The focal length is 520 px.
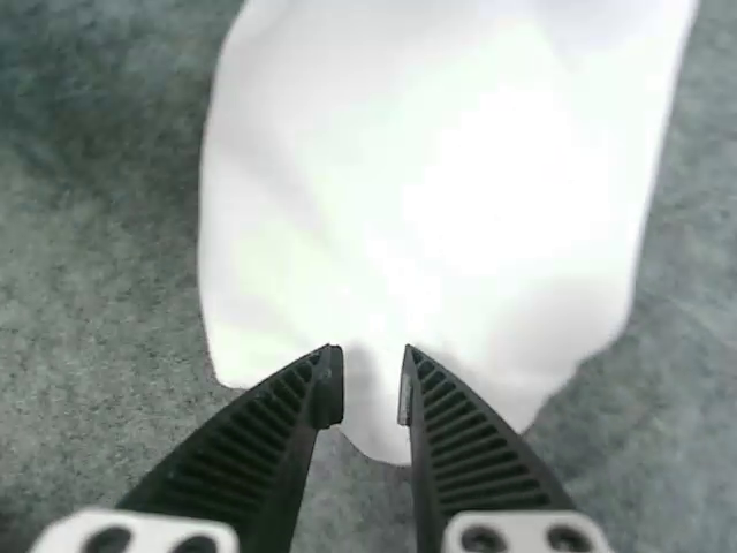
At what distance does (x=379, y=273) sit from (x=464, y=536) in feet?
0.329

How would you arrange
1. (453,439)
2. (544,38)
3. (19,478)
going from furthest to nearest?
(544,38)
(19,478)
(453,439)

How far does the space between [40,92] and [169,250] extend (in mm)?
59

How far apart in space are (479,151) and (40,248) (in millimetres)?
139

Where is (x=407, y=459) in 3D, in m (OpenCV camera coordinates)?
(0.009, 0.061, 0.174)

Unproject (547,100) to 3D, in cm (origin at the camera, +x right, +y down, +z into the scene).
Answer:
(5.6, -5.9, 17.3)

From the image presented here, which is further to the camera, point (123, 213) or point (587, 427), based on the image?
point (587, 427)

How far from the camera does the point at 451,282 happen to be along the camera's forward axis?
169mm

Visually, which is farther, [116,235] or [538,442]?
[538,442]

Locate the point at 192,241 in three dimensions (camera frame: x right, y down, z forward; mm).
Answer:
(-59, -11, 163)

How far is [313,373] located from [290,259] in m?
0.051

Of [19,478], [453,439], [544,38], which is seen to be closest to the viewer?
[453,439]

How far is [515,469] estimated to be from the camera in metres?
0.091

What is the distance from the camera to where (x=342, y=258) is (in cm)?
16.3

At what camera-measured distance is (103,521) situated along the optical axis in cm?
7.0

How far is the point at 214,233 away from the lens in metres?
0.164

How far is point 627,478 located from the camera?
189 millimetres

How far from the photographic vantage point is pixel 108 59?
158mm

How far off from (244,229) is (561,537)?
0.400 feet

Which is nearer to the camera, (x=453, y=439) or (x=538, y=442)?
(x=453, y=439)

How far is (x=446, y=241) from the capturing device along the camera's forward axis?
0.553 ft

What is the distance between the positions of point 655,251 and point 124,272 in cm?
18.2

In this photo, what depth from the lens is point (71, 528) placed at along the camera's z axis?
0.224 feet
